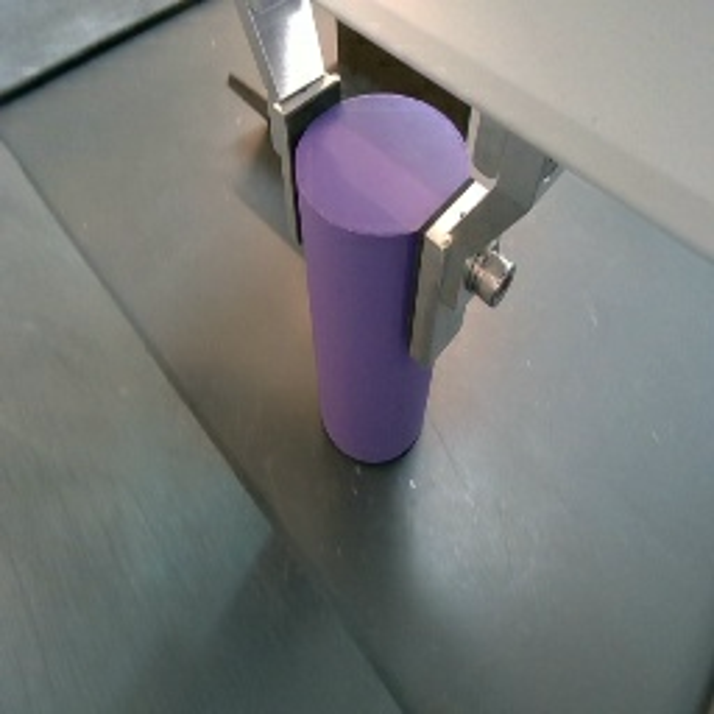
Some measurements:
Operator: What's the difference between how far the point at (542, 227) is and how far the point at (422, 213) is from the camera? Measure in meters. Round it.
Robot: About 0.14 m
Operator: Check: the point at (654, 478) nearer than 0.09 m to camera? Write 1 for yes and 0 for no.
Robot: 0
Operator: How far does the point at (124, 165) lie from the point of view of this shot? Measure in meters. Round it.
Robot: About 0.30 m
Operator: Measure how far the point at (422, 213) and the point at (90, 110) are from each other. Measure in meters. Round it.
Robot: About 0.33 m
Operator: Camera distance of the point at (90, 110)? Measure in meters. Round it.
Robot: About 0.34 m
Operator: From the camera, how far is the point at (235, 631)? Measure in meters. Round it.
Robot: About 0.13 m
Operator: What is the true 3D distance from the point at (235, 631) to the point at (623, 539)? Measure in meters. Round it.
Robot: About 0.15 m
